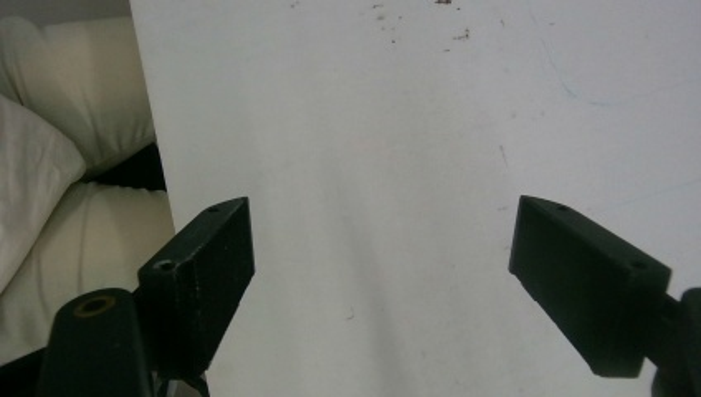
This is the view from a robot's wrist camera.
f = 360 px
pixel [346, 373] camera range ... 23.0 cm.
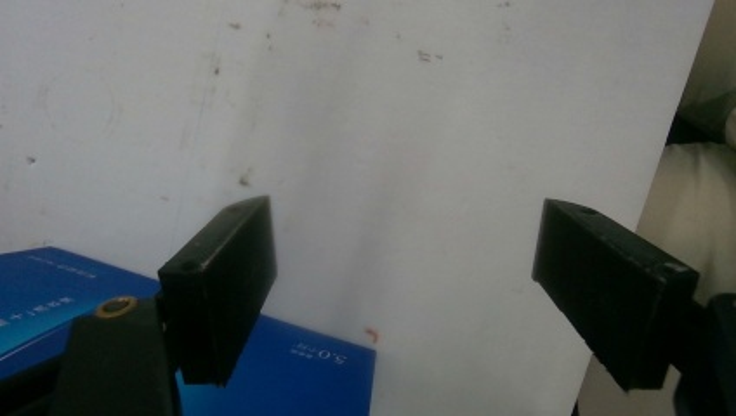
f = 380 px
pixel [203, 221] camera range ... 25.8 cm.
